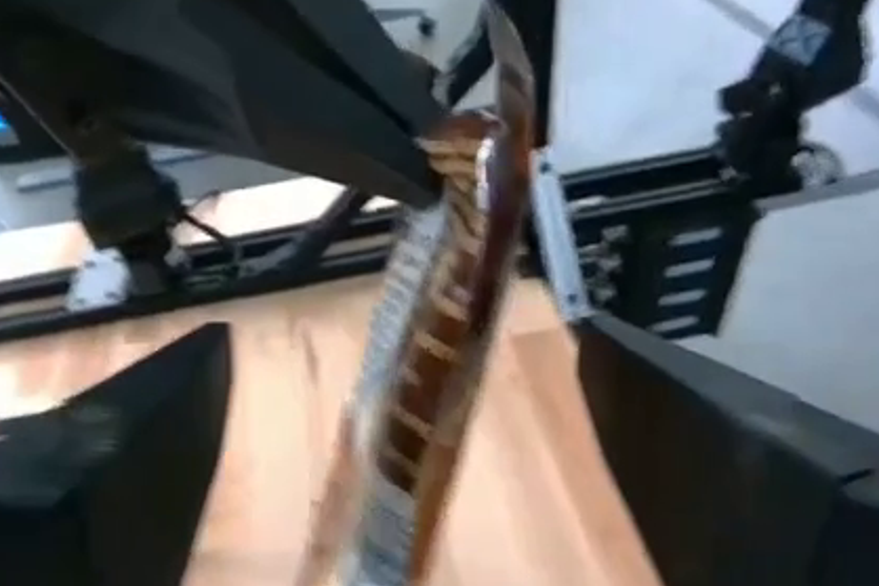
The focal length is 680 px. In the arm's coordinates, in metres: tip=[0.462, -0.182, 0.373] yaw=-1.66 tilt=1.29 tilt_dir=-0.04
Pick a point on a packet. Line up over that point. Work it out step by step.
Packet: at (430, 330)
Going straight down, the gripper lands at: (410, 348)
Offset right in the picture ≈ 0.004 m
Offset up in the picture ≈ -0.006 m, ignoring height (the point only appears above the landing spot because of the viewpoint)
Picture right, in the arm's axes = (cos(yaw), sin(yaw)) = (cos(-1.66), sin(-1.66)) = (-0.089, -0.996)
Picture up, in the arm's axes = (-sin(yaw), cos(yaw)) = (0.996, -0.089)
Move = offset right × picture right + offset up × picture up = 0.004 × (-0.089, -0.996) + (-0.006) × (0.996, -0.089) = (-0.006, -0.003) m
Target = tip + move = (0.462, -0.182) + (-0.006, -0.003) = (0.456, -0.185) m
Length of the move = √((-0.006)² + (-0.003)²) = 0.007 m
Lined up to begin with (within 0.02 m)? 0.007 < 0.02, so yes
